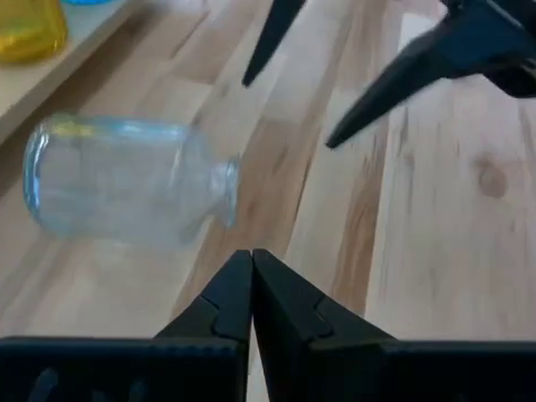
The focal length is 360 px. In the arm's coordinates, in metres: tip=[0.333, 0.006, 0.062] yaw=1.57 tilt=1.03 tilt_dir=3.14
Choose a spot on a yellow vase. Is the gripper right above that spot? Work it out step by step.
Yellow vase: pixel (13, 29)
Going straight down, the gripper lands at: (242, 345)
Offset right in the image ≈ -0.132 m
Offset up in the image ≈ 0.157 m
Image right, in the arm's axes = (cos(yaw), sin(yaw)) = (cos(1.57), sin(1.57)) = (0.001, 1.000)
Image up, in the arm's axes = (-sin(yaw), cos(yaw)) = (-1.000, 0.001)
Move = offset right × image right + offset up × image up = -0.132 × (0.001, 1.000) + 0.157 × (-1.000, 0.001) = (-0.157, -0.132) m
Goal = tip + move = (0.333, 0.006) + (-0.157, -0.132) = (0.176, -0.126) m
Distance to move = √((-0.157)² + (-0.132)²) = 0.205 m
Lined up (within 0.02 m)? 0.205 ≥ 0.02, so no
